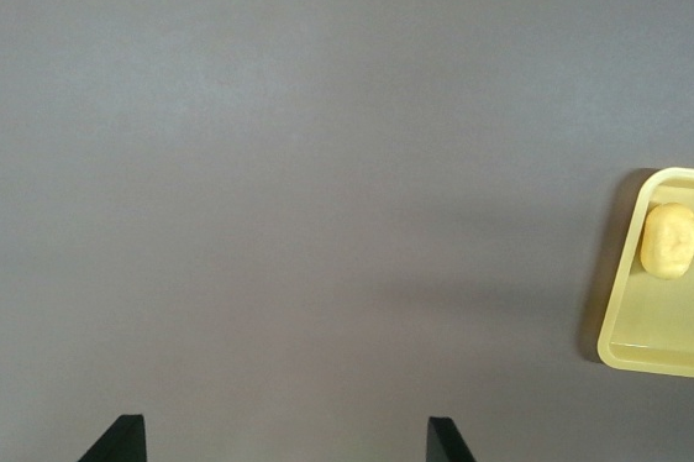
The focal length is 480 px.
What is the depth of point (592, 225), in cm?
59.6
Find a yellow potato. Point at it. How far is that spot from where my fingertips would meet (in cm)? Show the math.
Where the fingertips would meet: at (287, 448), depth ≈ 16.4 cm
Yellow potato: at (672, 231), depth ≈ 57.4 cm
Forward = object depth - fingertip depth = 57.4 - 16.4 = 41.0 cm
Right of the fingertips ≈ 44.0 cm
Down from the fingertips ≈ -10.5 cm
Straight-line distance = √(forward² + right² + down²) = √(41.0² + 44.0² + (-10.5)²) = 61.1 cm
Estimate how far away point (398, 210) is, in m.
0.613
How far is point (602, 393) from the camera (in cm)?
64.9
